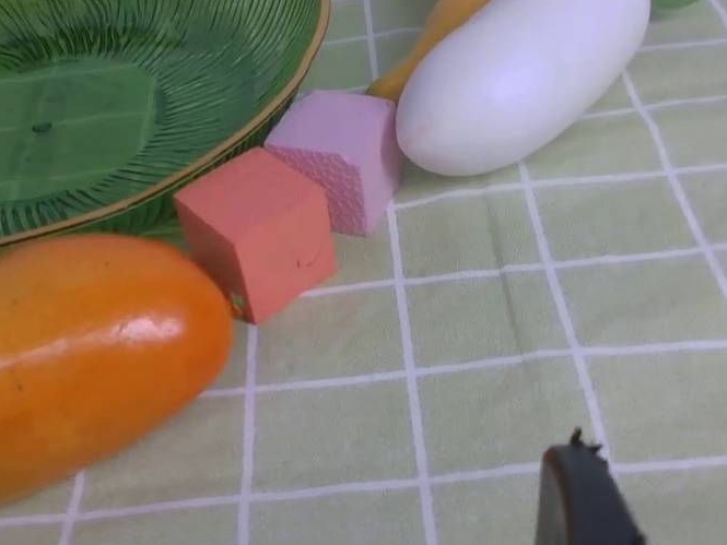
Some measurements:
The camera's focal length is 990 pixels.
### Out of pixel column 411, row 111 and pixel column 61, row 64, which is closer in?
Pixel column 411, row 111 is closest.

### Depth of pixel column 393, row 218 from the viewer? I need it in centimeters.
About 34.5 centimeters from the camera.

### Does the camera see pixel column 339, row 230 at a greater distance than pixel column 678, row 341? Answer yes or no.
yes

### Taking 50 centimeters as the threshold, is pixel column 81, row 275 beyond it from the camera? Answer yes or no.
no

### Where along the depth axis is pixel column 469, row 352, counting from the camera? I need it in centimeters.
I'd estimate 29.7 centimeters.

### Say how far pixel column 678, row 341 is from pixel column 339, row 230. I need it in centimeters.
About 11.5 centimeters, straight-line.

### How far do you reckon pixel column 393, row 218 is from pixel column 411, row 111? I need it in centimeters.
roughly 3.8 centimeters

